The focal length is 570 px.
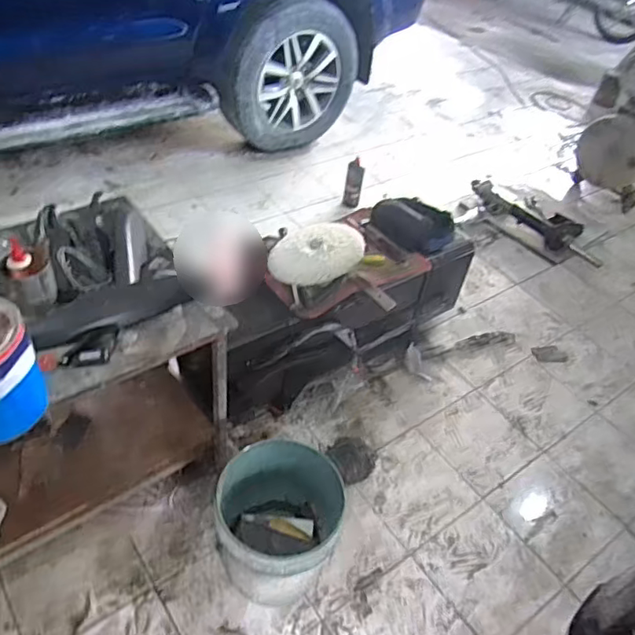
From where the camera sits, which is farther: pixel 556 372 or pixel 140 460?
pixel 556 372

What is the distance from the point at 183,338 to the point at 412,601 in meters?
0.930

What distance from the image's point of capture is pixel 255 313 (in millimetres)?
1654

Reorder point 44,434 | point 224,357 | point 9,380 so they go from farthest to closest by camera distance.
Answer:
point 44,434, point 224,357, point 9,380

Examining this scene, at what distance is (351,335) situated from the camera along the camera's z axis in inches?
75.11

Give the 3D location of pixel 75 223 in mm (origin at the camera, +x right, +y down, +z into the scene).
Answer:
(-634, -246, 1492)

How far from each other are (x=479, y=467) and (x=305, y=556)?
0.835 metres

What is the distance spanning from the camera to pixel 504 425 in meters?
2.069

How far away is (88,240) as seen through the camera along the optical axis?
1438 mm

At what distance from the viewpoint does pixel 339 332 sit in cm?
188.1

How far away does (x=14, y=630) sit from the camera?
136.4 cm

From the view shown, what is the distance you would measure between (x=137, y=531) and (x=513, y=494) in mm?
1170

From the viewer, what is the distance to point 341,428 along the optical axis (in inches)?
76.18

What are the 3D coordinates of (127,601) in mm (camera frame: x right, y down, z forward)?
(-476, 713, 1430)

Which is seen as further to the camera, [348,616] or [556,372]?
[556,372]

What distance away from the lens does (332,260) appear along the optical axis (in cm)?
151.8

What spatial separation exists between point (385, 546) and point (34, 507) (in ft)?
3.142

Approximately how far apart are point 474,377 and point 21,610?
5.480 ft

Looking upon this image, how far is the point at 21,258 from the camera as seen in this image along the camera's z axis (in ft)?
4.051

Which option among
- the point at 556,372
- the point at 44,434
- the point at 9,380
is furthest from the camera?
the point at 556,372

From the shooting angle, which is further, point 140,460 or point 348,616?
point 140,460

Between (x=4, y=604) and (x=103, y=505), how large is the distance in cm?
31.2

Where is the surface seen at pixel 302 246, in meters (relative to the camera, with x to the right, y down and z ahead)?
(-0.040, -0.198, 1.585)
